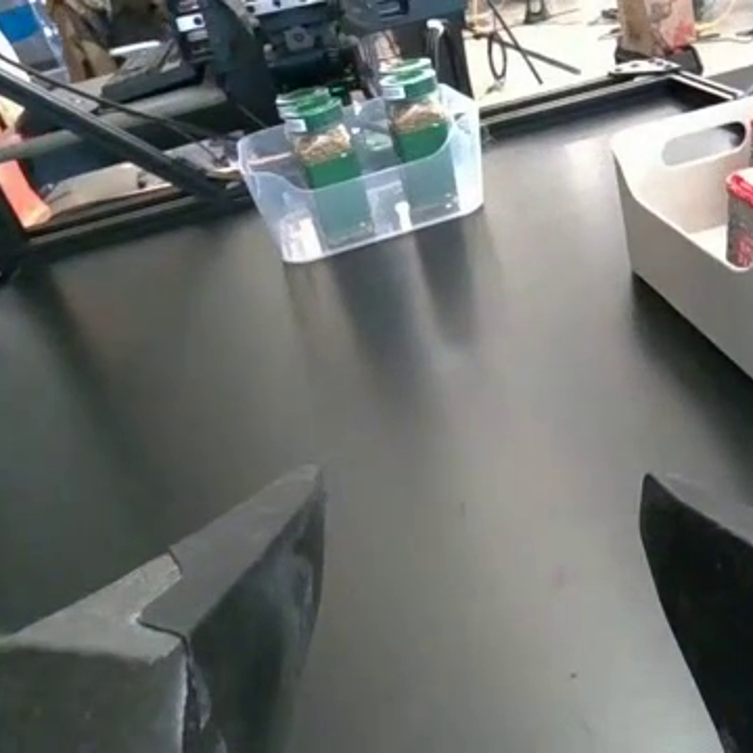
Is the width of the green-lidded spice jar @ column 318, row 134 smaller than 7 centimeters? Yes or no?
Yes

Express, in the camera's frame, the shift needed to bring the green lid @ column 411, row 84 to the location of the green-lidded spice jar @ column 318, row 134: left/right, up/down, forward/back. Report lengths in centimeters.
7.1 centimeters to the left, 3.9 centimeters down, 0.0 centimeters back

